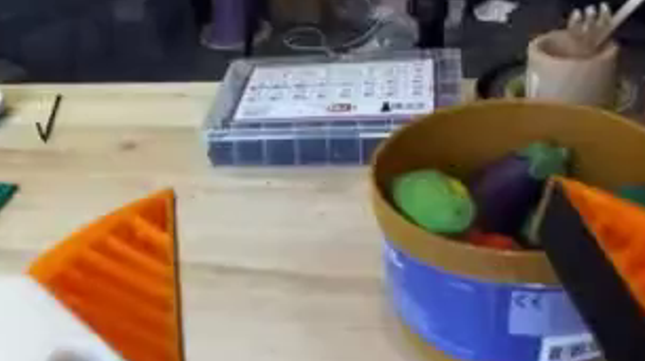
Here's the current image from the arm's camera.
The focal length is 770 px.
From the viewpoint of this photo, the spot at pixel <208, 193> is 56.9 cm away.
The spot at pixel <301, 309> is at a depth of 45.5 cm.
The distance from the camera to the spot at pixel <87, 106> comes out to 71.5 cm.
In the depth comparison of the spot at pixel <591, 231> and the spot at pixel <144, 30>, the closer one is the spot at pixel <591, 231>.
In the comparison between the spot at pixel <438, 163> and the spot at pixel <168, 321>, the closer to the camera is the spot at pixel <168, 321>.
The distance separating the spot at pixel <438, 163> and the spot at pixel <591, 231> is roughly 28.1 cm.
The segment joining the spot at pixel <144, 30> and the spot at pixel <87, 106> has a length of 98.1 cm.
